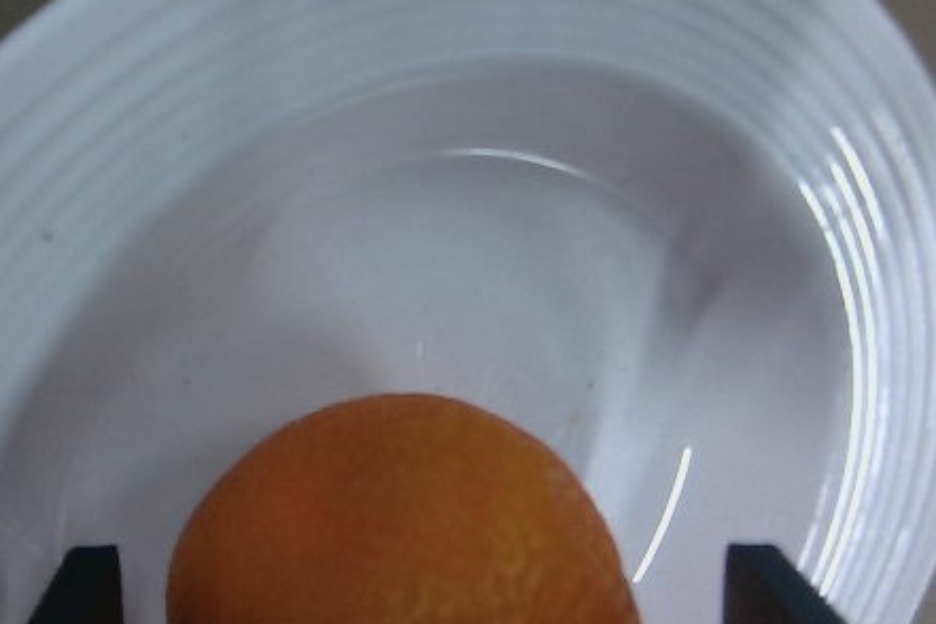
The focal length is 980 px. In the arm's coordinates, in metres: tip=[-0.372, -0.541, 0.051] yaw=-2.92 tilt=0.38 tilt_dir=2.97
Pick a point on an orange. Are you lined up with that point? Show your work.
Orange: at (400, 563)
Going straight down, the gripper lands at: (412, 570)
Error right in the picture ≈ -0.006 m
Error up in the picture ≈ 0.008 m
Picture right, in the arm's axes = (cos(yaw), sin(yaw)) = (cos(-2.92), sin(-2.92)) = (-0.976, -0.220)
Picture up, in the arm's axes = (-sin(yaw), cos(yaw)) = (0.220, -0.976)
Move = error right * picture right + error up * picture up = -0.006 * (-0.976, -0.220) + 0.008 * (0.220, -0.976) = (0.008, -0.006) m
Target = tip + move = (-0.372, -0.541) + (0.008, -0.006) = (-0.364, -0.547) m
Length of the move = sqrt(0.008^2 + (-0.006)^2) = 0.010 m
Lined up (within 0.02 m)? 0.010 < 0.02, so yes
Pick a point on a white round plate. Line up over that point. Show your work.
White round plate: at (531, 130)
Going straight down, the gripper lands at: (412, 570)
Error right in the picture ≈ 0.039 m
Error up in the picture ≈ 0.065 m
Picture right, in the arm's axes = (cos(yaw), sin(yaw)) = (cos(-2.92), sin(-2.92)) = (-0.976, -0.220)
Picture up, in the arm's axes = (-sin(yaw), cos(yaw)) = (0.220, -0.976)
Move = error right * picture right + error up * picture up = 0.039 * (-0.976, -0.220) + 0.065 * (0.220, -0.976) = (-0.024, -0.072) m
Target = tip + move = (-0.372, -0.541) + (-0.024, -0.072) = (-0.396, -0.613) m
Length of the move = sqrt((-0.024)^2 + (-0.072)^2) = 0.076 m
Lined up before the move (within 0.02 m)? 0.076 >= 0.02, so no
